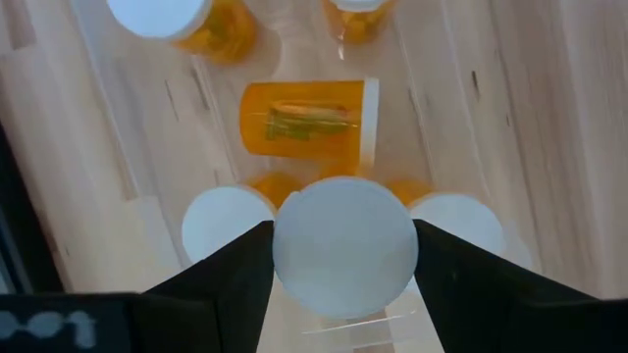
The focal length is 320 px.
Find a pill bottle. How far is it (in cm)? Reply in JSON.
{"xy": [343, 244], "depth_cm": 9.9}
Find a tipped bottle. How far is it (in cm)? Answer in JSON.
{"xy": [309, 120], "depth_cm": 15.5}
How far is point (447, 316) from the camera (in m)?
0.082
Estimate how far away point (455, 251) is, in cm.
8.0
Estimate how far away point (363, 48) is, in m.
0.184
